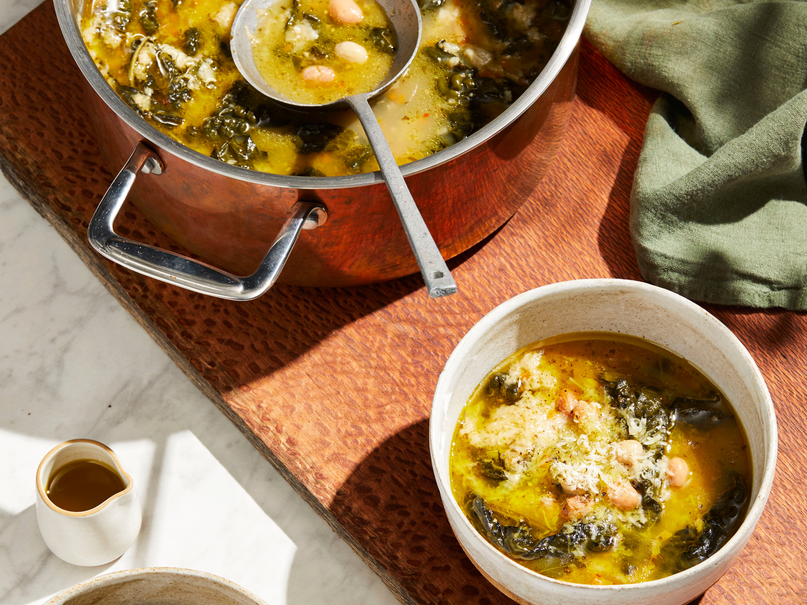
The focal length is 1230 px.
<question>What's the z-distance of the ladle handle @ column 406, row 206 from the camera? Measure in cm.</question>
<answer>57.2 cm</answer>
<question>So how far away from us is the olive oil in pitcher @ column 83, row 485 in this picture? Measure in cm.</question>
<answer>64.6 cm</answer>
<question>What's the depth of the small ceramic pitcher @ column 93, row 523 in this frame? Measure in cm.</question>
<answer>60.6 cm</answer>
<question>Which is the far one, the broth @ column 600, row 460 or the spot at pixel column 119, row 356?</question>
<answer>the spot at pixel column 119, row 356</answer>
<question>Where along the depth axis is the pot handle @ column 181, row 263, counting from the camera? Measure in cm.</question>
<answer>57.1 cm</answer>
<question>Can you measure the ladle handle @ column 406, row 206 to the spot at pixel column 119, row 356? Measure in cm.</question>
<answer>23.1 cm</answer>
